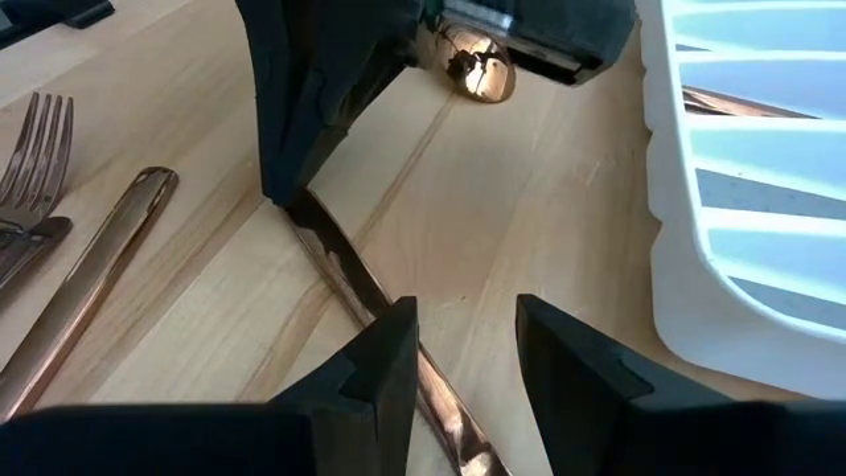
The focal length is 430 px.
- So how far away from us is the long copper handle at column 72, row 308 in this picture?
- 13.6 cm.
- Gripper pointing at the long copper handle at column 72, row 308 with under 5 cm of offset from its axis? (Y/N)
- N.
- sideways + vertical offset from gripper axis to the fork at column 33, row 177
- 16.5 cm to the left, then 2.0 cm up.
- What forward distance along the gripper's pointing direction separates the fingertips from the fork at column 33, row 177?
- 6.9 cm.
